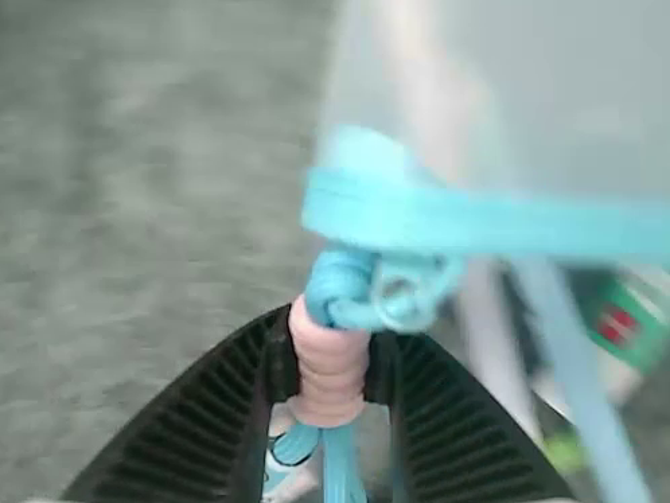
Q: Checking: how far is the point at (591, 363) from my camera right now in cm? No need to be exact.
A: approx. 17 cm
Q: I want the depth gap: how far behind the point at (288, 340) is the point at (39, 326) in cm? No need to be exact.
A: approx. 6 cm
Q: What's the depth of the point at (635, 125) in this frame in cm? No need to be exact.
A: approx. 16 cm
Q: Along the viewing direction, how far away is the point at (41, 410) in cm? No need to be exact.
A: approx. 18 cm
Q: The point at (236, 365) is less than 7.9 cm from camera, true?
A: no
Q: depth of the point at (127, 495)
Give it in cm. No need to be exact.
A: approx. 8 cm
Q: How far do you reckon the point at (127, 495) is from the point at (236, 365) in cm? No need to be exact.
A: approx. 3 cm
